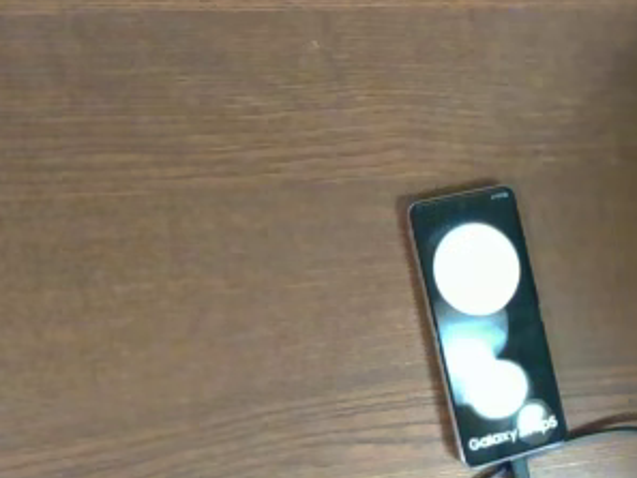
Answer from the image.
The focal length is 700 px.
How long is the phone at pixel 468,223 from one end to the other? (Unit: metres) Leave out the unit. 0.166
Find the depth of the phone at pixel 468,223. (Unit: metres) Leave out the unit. 0.429
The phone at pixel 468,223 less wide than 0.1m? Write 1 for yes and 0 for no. 1
